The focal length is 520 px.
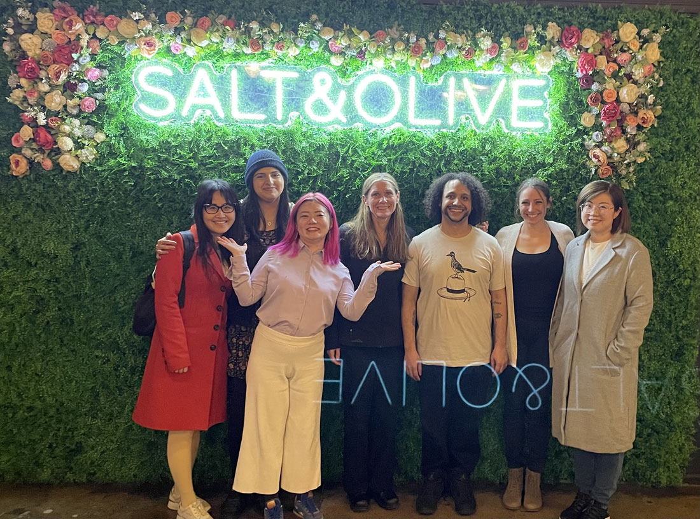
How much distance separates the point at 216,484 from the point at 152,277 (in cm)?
133

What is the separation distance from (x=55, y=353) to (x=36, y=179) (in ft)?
3.28

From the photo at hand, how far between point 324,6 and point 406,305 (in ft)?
5.84

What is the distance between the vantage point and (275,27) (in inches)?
117

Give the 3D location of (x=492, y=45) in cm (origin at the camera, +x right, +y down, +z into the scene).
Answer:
(83, -124, 299)

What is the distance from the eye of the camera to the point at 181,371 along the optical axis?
8.23 feet

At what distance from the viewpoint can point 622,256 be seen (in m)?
2.60

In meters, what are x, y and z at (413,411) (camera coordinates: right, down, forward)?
(0.37, 0.89, 3.02)

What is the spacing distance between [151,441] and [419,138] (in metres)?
2.36

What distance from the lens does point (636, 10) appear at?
3.02 meters

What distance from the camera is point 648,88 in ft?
9.78

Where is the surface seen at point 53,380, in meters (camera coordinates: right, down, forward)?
(-1.70, 0.70, 2.98)

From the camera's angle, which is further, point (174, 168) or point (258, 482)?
point (174, 168)

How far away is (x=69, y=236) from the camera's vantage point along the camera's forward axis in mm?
2934

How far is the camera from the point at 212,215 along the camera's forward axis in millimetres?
2541

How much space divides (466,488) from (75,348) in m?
2.33

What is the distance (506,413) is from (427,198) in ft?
4.14

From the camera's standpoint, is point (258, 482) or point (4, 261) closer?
point (258, 482)

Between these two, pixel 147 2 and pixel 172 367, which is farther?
pixel 147 2

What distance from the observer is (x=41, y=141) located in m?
2.88

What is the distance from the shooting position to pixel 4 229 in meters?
2.93
